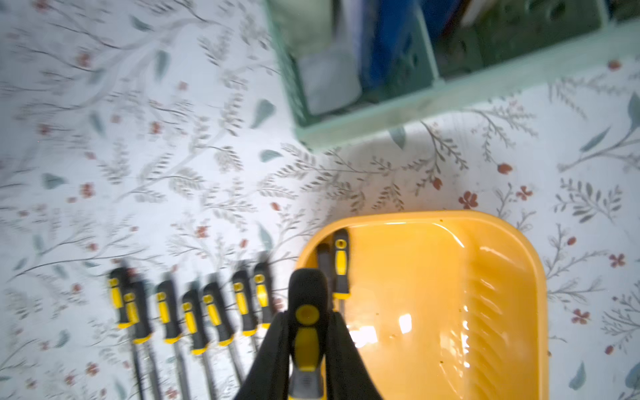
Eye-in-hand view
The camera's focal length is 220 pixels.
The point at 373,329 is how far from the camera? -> Its depth is about 22.2 centimetres.
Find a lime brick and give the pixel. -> I don't see the lime brick anywhere in the frame.
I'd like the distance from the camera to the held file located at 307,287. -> It's 7.6 centimetres away.
